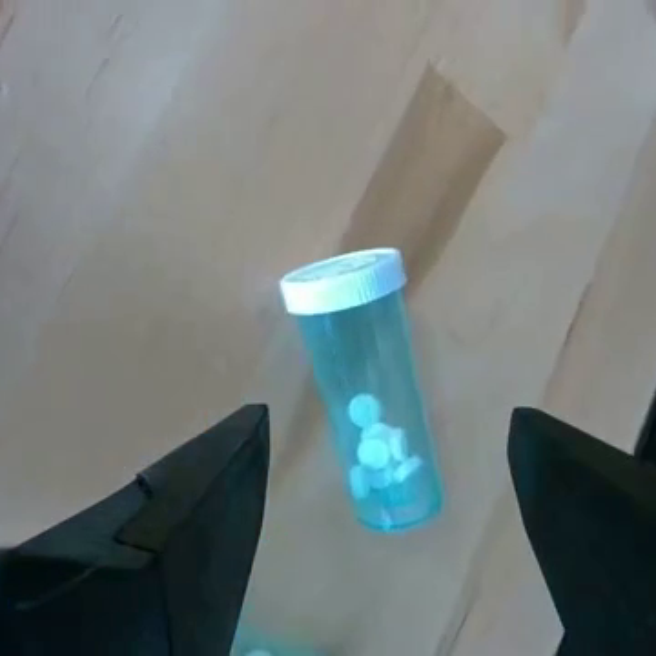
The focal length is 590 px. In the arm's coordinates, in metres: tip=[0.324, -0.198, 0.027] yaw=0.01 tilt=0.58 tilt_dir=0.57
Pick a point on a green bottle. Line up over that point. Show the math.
Green bottle: pixel (370, 399)
Where the gripper would land: (291, 397)
Gap right in the picture ≈ 0.013 m
Gap up in the picture ≈ 0.001 m
Picture right, in the arm's axes = (cos(yaw), sin(yaw)) = (cos(0.01), sin(0.01)) = (1.000, 0.010)
Picture up, in the arm's axes = (-sin(yaw), cos(yaw)) = (-0.010, 1.000)
Move = gap right × picture right + gap up × picture up = 0.013 × (1.000, 0.010) + 0.001 × (-0.010, 1.000) = (0.013, 0.001) m
Goal = tip + move = (0.324, -0.198) + (0.013, 0.001) = (0.337, -0.197) m
Length of the move = √(0.013² + 0.001²) = 0.013 m
Already lined up (within 0.02 m)? 0.013 < 0.02, so yes
